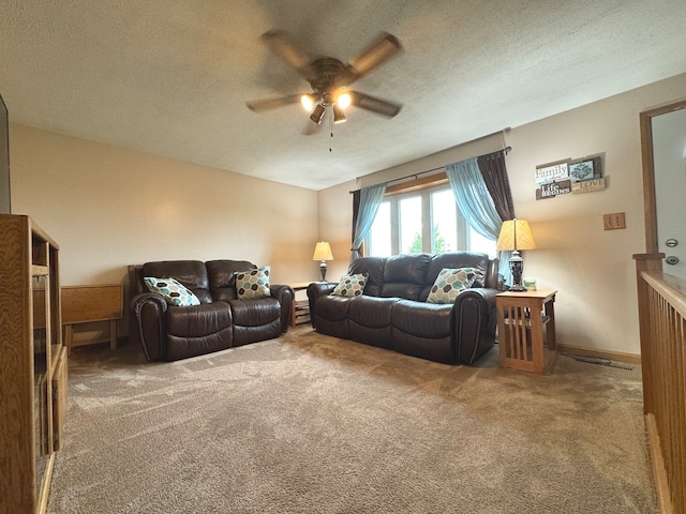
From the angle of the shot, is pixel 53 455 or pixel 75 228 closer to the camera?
pixel 53 455

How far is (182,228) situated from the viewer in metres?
3.97

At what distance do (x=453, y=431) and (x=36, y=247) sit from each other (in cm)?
224

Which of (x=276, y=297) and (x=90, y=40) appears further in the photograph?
(x=276, y=297)

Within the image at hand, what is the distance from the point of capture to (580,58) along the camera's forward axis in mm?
2061

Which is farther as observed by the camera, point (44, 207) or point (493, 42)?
point (44, 207)

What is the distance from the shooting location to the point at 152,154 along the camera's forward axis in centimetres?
374

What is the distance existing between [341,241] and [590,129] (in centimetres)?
352

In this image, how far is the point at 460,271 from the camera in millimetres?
2975

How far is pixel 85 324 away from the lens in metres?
3.23

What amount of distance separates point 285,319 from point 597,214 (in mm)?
3407

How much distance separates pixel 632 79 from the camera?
7.70ft

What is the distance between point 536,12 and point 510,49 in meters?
0.29

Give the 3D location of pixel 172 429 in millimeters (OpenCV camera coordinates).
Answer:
(-933, 944, 1588)

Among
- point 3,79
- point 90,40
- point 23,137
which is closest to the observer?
point 90,40

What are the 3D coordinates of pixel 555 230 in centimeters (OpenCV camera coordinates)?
(213, -26, 292)

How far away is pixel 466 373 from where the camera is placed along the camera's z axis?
2.30 m

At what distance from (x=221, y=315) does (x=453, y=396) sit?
91.5 inches

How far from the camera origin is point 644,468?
1210mm

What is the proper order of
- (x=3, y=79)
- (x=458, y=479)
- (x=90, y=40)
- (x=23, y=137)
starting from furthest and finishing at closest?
(x=23, y=137) > (x=3, y=79) > (x=90, y=40) > (x=458, y=479)

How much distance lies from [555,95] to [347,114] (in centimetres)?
183

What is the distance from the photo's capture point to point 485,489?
3.71 ft

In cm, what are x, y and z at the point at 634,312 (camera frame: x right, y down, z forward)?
(250, 47, 250)
